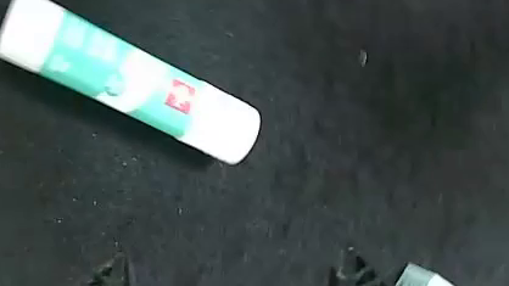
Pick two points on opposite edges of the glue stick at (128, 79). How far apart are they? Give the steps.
Physical span: about 1.8 cm
Opposite edges: (115, 108), (142, 51)
Apparent span = sqrt((142 - 115)^2 + (108 - 51)^2) = 63 px
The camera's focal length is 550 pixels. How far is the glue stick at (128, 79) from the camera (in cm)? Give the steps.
Depth = focal length * physical span / apparent span = 550 * 1.8 / 63 = 15.7 cm
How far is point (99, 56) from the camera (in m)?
0.15
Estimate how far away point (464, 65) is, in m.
0.21
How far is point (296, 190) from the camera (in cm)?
19.9
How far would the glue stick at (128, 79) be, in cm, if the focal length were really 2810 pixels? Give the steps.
Depth = focal length * physical span / apparent span = 2810 * 1.8 / 63 = 80.3 cm
